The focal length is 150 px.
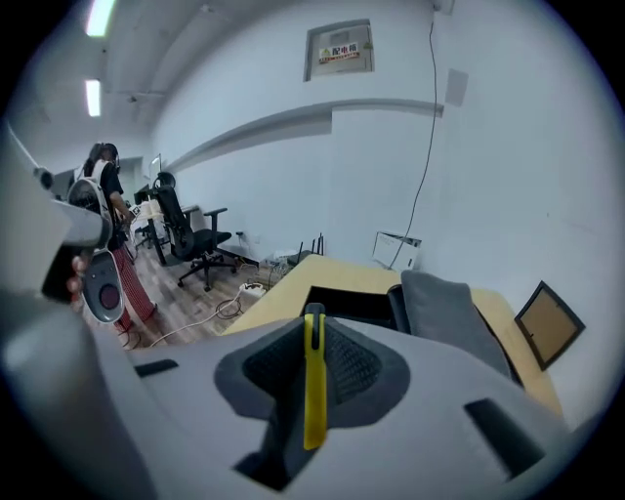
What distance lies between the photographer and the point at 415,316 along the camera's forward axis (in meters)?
0.140

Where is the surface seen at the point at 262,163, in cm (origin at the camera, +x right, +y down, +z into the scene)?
(-45.7, -74.0, 117.0)

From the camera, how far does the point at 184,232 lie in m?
1.061

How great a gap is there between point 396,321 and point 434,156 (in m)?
0.928

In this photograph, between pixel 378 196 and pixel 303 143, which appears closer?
pixel 378 196

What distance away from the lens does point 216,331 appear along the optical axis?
869 mm

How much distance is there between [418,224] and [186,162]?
3.019 metres

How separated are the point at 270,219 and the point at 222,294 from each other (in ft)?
2.761

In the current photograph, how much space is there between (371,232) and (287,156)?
0.870 m

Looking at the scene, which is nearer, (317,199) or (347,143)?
(347,143)

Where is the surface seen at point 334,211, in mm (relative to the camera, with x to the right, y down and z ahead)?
(142, -241, 981)

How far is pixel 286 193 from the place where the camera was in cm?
117.5

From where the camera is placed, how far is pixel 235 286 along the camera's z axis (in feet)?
4.345

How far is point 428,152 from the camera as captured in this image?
60.9 cm

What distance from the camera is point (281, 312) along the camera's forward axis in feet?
0.815

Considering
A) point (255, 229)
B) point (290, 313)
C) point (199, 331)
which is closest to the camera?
point (290, 313)

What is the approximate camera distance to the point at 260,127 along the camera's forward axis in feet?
3.412
